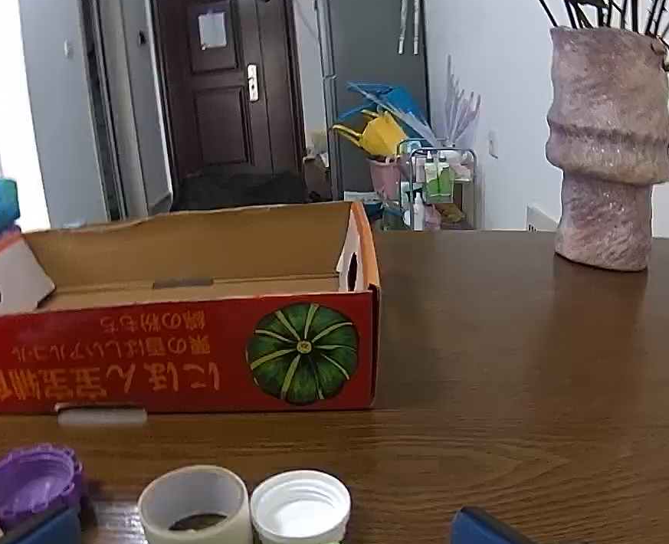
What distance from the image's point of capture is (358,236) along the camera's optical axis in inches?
16.40

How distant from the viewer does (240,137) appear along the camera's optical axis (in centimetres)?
474.0

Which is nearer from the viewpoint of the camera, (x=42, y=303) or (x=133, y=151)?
(x=42, y=303)

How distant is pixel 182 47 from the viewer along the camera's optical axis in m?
4.469

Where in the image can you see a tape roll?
[195, 519]

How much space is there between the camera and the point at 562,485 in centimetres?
24.3

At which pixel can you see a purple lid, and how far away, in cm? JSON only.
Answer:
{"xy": [32, 486], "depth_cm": 22.9}

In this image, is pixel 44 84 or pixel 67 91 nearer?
pixel 44 84

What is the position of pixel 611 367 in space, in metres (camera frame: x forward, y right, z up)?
(0.349, 0.188, -0.056)

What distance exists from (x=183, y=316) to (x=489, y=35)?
182.3 cm

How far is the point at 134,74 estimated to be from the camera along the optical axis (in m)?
4.051

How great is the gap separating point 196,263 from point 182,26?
4.562 m

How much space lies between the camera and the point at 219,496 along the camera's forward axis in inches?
8.65

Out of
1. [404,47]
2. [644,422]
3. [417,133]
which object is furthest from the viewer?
[404,47]

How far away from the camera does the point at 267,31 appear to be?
14.619 feet

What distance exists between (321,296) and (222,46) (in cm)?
471.1

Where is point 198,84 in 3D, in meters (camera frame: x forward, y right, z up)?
(4.579, -1.100, 1.622)

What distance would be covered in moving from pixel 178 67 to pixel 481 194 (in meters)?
3.399

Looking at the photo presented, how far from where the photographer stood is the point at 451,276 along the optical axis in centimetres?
52.2

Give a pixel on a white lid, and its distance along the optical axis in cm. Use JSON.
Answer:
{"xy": [300, 511], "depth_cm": 21.3}
